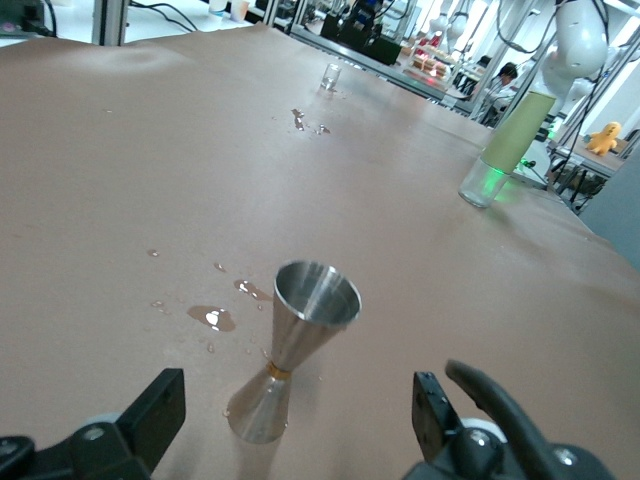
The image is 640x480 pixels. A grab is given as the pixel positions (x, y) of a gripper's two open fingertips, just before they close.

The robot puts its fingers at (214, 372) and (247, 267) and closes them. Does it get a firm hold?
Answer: No

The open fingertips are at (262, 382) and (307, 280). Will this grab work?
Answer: Yes

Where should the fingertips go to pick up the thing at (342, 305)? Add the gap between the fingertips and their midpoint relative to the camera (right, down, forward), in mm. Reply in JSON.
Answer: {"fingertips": [[244, 299], [356, 356]], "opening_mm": 70, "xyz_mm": [-13, 47, 217]}

